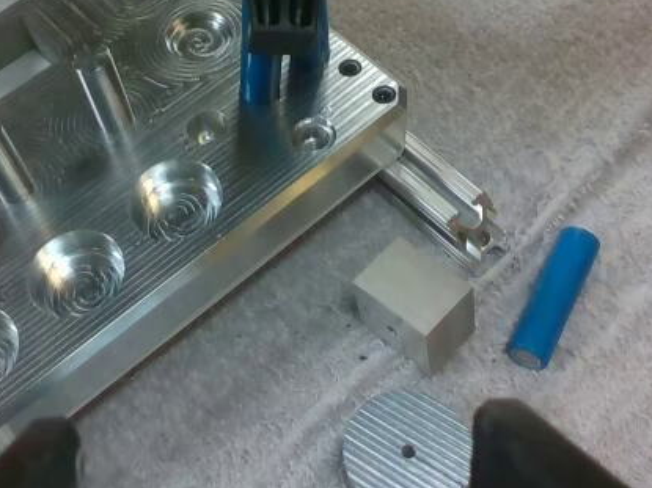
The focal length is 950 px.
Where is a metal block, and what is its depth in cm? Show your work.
Location: (417, 303)
Edges: (372, 262), (464, 343)
Size in the image = sqrt((464 - 372)^2 + (343 - 262)^2) = 123 px
Actual size: about 5.3 cm
Distance from the camera = focal length * actual size / size in the image = 950 * 5.3 / 123 = 40.9 cm
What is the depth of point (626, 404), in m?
0.393
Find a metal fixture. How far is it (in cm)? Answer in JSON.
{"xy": [93, 200], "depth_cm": 41.3}
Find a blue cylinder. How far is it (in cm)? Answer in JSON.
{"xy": [260, 80], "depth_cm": 41.6}
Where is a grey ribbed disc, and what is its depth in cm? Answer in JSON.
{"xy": [406, 465], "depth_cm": 36.3}
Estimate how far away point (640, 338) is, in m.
0.407
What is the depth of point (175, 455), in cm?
40.5
